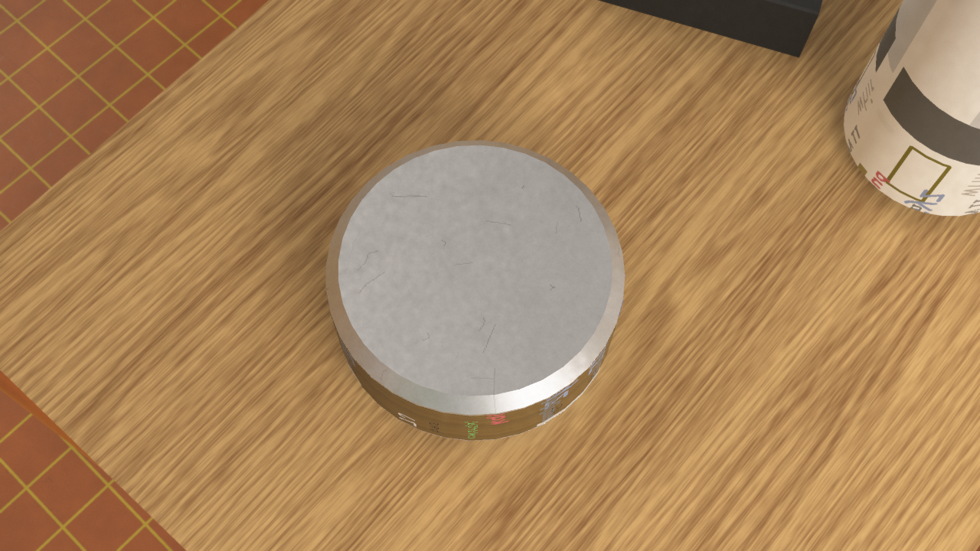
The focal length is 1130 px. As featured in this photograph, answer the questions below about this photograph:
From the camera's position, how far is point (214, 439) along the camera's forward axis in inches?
13.05

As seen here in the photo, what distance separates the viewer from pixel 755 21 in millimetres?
376

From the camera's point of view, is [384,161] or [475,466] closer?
[475,466]

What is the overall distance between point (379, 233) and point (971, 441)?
185 millimetres

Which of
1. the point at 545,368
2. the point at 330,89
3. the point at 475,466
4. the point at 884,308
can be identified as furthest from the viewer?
the point at 330,89

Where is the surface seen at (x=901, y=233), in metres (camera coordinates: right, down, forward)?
(0.132, -0.014, 0.361)

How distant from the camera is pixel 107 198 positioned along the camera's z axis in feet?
1.19

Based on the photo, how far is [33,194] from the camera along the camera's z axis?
858 millimetres

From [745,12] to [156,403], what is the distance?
0.742ft

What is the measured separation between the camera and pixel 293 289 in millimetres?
351

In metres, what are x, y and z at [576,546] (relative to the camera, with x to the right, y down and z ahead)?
(0.025, 0.077, 0.320)

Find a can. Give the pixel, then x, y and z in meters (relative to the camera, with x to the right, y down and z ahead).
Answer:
(475, 288), at (-0.004, 0.004, 0.313)

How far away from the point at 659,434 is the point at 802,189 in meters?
0.10

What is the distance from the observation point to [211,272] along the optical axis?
1.157ft

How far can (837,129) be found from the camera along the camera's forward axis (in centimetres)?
37.6

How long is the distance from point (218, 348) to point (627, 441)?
0.415 feet

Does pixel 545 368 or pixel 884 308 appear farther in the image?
pixel 884 308

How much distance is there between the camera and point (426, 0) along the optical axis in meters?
0.40
